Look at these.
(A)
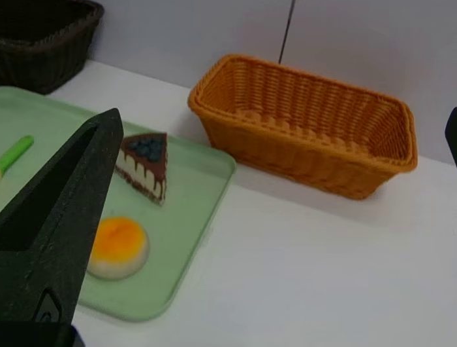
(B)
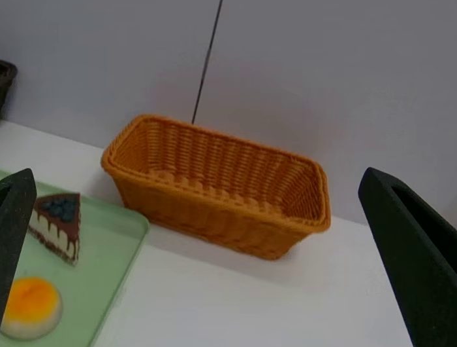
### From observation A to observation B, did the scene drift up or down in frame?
down

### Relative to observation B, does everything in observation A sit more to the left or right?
right

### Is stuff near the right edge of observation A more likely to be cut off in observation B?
no

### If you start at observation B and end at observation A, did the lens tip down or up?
down

